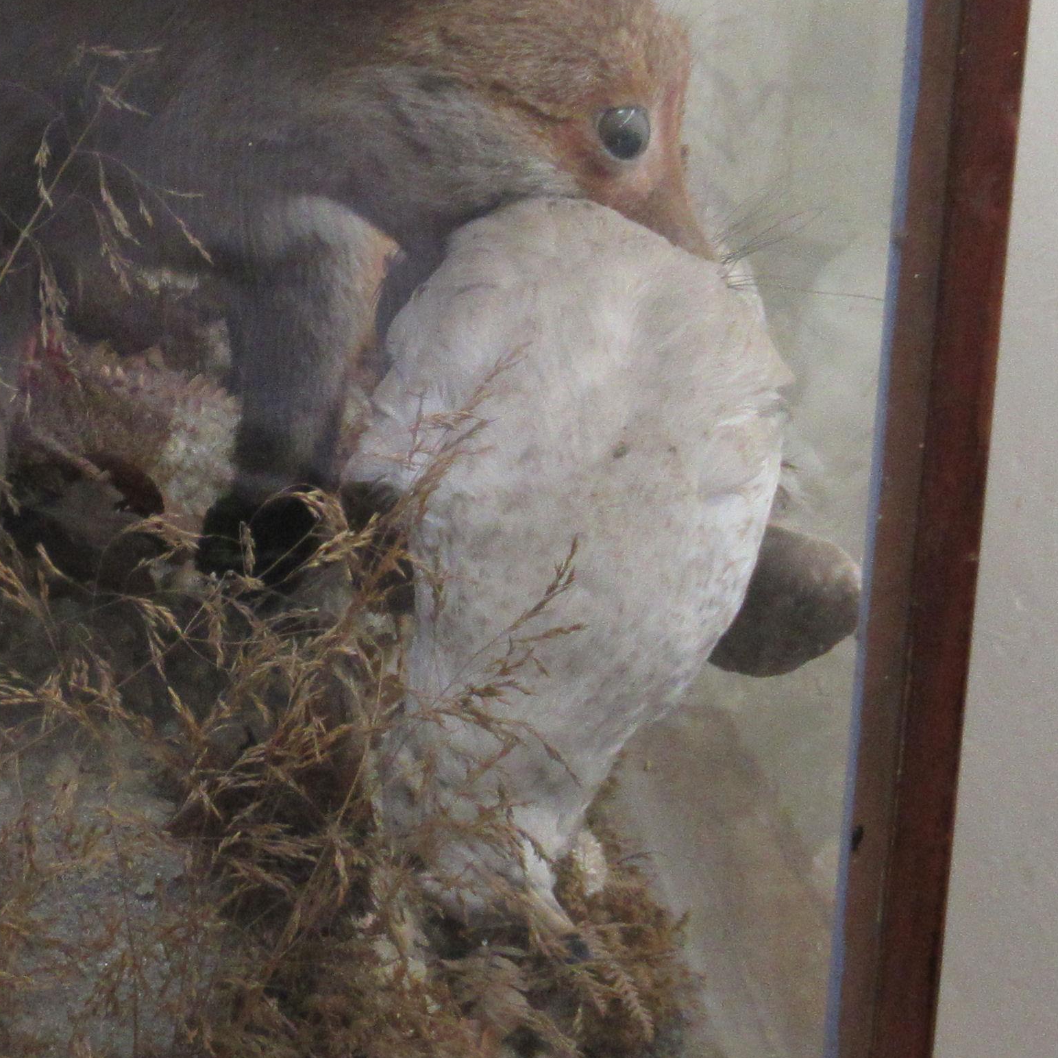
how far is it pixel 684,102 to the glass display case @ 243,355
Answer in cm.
12.8cm

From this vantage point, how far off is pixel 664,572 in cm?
62.3cm

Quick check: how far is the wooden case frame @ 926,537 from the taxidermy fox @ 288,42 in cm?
19.7cm

